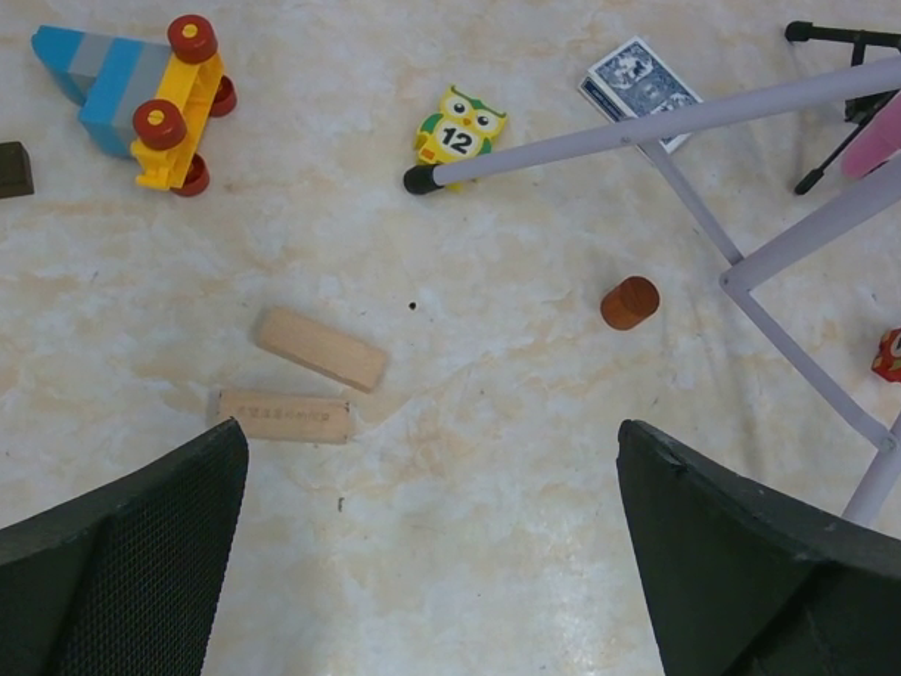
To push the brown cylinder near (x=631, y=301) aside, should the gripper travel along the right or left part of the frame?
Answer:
Right.
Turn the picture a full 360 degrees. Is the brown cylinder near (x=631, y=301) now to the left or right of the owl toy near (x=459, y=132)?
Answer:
Right.
